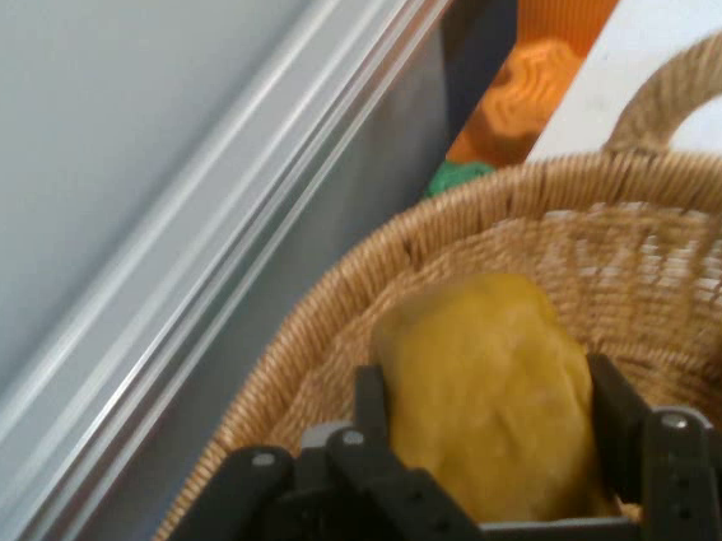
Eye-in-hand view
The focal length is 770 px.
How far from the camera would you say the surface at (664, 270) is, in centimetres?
~30.2 cm.

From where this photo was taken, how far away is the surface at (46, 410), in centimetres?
~40.1 cm.

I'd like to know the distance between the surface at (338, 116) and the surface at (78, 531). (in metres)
~0.296 m.

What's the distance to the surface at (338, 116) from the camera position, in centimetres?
~51.3 cm.

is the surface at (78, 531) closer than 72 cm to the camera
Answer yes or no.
Yes.

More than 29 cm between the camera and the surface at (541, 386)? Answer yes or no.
No.

